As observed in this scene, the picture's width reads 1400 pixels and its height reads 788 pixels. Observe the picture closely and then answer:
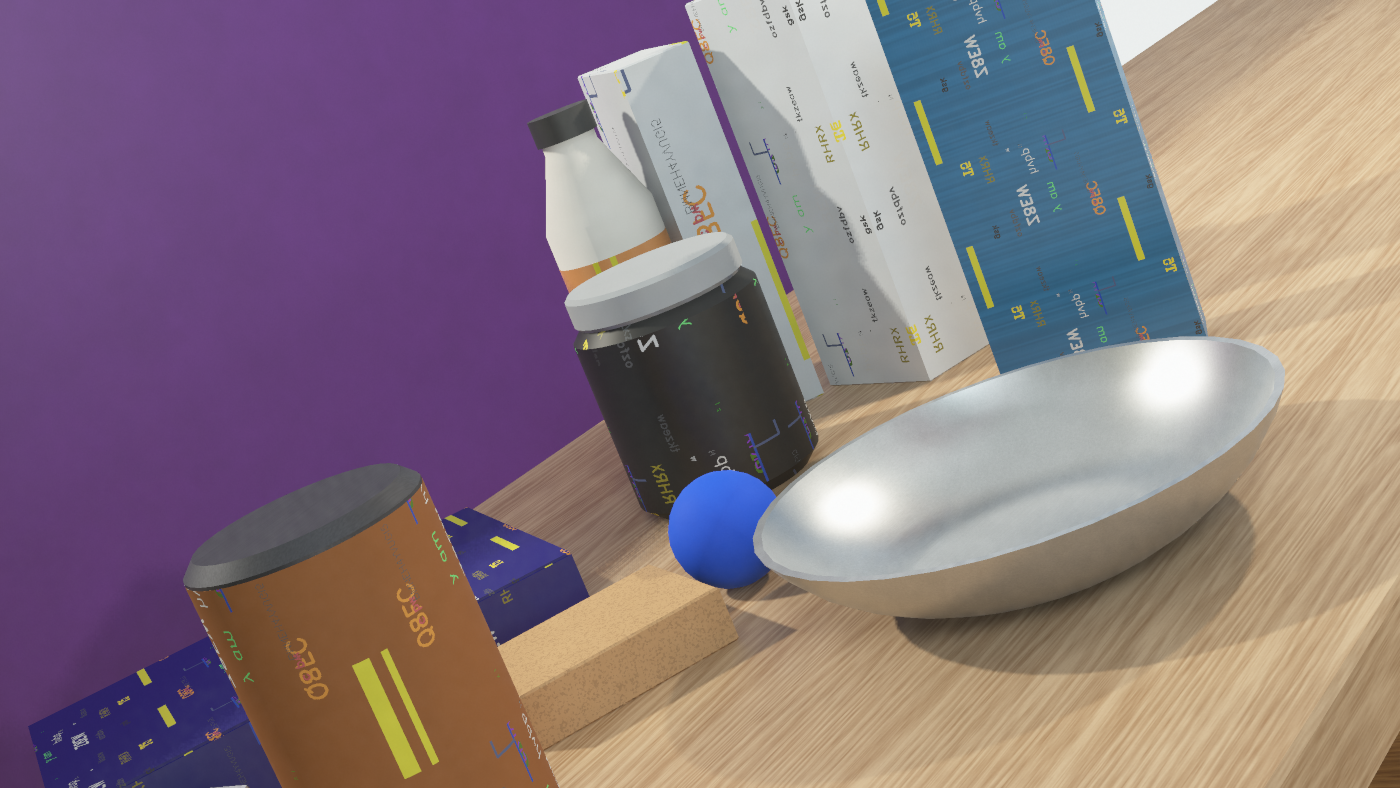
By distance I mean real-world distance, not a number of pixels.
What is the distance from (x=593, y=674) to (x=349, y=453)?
0.628 meters

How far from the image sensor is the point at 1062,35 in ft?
2.304

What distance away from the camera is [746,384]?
754 millimetres

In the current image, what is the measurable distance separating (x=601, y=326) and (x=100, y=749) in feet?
0.825

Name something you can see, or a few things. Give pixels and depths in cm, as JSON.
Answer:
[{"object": "box", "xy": [614, 649], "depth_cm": 60.2}, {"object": "jar", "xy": [690, 370], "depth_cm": 74.6}]

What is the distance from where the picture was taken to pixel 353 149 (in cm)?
123.0

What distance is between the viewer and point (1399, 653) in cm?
47.4

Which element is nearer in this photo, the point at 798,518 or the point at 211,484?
the point at 798,518

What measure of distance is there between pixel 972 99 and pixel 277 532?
36.3 cm

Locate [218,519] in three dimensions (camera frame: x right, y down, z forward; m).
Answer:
(-0.292, 0.076, 1.116)

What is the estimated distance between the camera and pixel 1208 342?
24.11 inches

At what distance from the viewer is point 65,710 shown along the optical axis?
740mm

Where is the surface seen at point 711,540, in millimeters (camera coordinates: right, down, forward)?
(4, 52, 648)

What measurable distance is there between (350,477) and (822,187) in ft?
1.259

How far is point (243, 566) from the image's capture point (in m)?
0.451

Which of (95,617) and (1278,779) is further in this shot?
(95,617)

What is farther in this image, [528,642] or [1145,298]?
[1145,298]

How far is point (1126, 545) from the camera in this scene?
51.3cm
